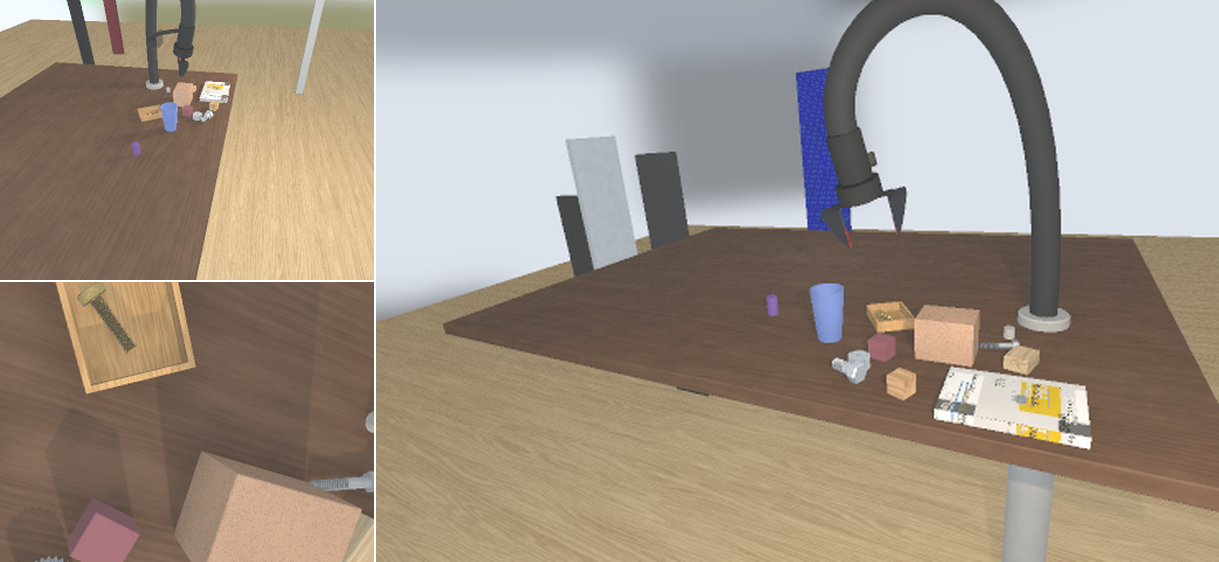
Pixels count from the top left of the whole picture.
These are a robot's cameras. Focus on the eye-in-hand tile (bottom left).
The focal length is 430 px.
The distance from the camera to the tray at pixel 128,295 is 30.2 centimeters.
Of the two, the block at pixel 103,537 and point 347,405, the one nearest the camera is the block at pixel 103,537.
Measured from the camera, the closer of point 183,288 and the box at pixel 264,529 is the box at pixel 264,529.
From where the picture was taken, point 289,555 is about 27.9 centimeters away.
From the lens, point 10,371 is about 29.1 centimeters away.
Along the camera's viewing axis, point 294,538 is 27.8 centimeters out.
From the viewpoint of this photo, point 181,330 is 29.7 centimeters away.
